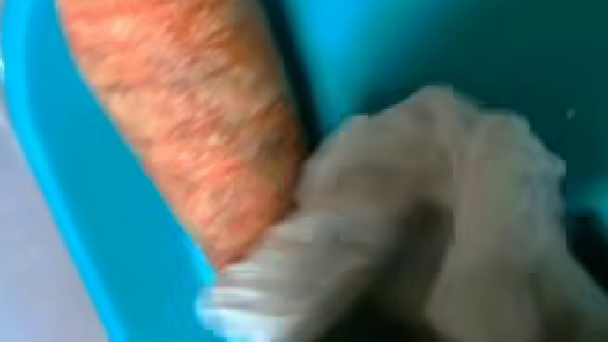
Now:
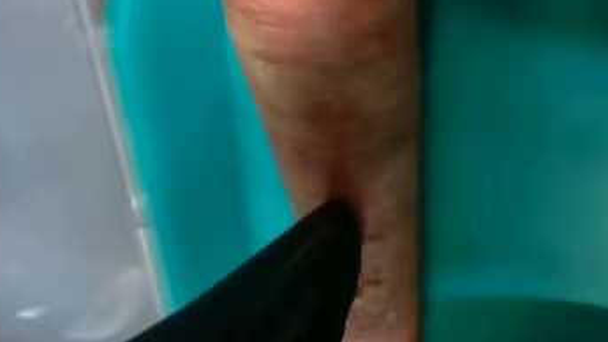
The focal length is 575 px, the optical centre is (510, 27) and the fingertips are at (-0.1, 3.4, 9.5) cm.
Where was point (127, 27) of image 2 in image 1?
[16, 96]
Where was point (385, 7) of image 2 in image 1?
[222, 15]
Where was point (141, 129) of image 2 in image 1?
[54, 194]
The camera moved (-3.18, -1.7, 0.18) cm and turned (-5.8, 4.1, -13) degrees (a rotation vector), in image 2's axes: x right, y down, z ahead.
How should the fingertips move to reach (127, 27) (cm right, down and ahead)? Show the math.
In image 1: (16, 96)
Lens distortion: small
Corrected for the turn = (16, 96) rotated by (5.8, -4.1, 13) degrees = (-58, -85)
Disparity in x = -58 - 127 = -185 px
Pixels from centre = -58 - 510 = -568 px
Depth = (focal length * move right - pixels from centre * move ahead) / disparity = (575 * (-3.18) - (-568) * 0.18) / (-185) = (-1828.5 - (-102.24)) / (-185) = -1726.26 / (-185) = 9.3 cm
Right of the camera = (x - centre x) * depth / focal length = (127 - 510) * 9.3 / 575 = -6.2 cm
Down from the camera = (y - centre y) * depth / focal length = (27 - 27) * 9.3 / 575 = 0.0 cm
Offset = (right, down, depth) - fingertips = (-6.2, 0.0, 9.3) - (-0.1, 3.4, 9.5) = (-6.1, -3.4, -0.2) cm
Would the fingertips close on that exact spot? no
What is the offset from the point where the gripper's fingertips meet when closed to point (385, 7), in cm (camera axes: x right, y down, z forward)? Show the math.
In image 1: (222, 15)
Lens distortion: small
Corrected for the turn = (222, 15) rotated by (5.8, -4.1, 13) degrees = (182, -118)
Disparity in x = 182 - 385 = -203 px
Pixels from centre = 182 - 510 = -328 px
Depth = (focal length * move right - pixels from centre * move ahead) / disparity = (575 * (-3.18) - (-328) * 0.18) / (-203) = (-1828.5 - (-59.04)) / (-203) = -1769.46 / (-203) = 8.7 cm
Right of the camera = (x - centre x) * depth / focal length = (385 - 510) * 8.7 / 575 = -1.9 cm
Down from the camera = (y - centre y) * depth / focal length = (7 - 27) * 8.7 / 575 = -0.3 cm
Offset = (right, down, depth) - fingertips = (-1.9, -0.3, 8.7) - (-0.1, 3.4, 9.5) = (-1.8, -3.7, -0.8) cm
Would the fingertips close on that exact spot? no
